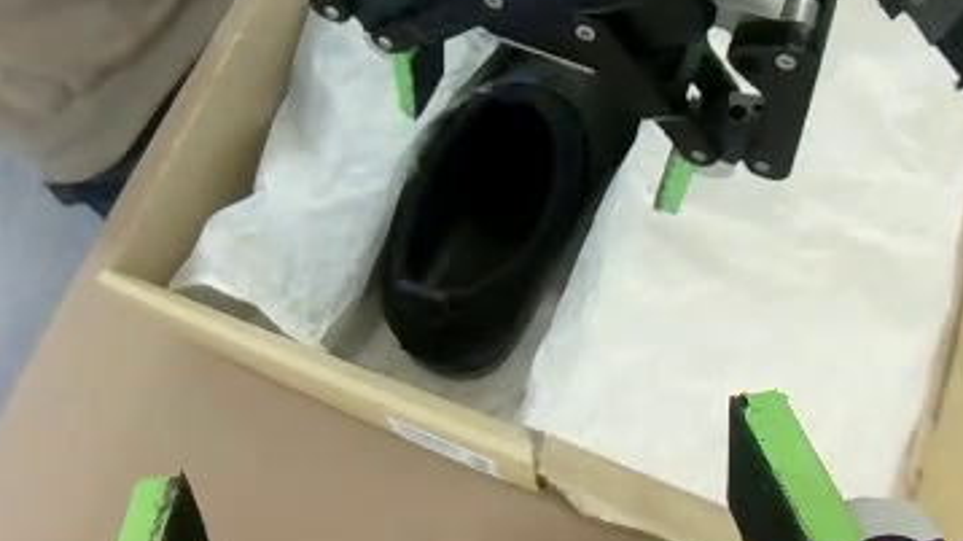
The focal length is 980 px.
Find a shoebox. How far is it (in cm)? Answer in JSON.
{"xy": [203, 162], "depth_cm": 48.9}
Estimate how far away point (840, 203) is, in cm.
42.6
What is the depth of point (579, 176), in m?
0.452
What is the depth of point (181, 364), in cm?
53.2
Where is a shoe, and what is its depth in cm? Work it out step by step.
Location: (531, 143)
Endpoints: (414, 166), (560, 251)
Size in the image = sqrt((560 - 414)^2 + (251 - 166)^2) = 169 px
Physical size ≈ 8.0 cm
Distance = focal length * physical size / size in the image = 980 * 8.0 / 169 = 46.4 cm
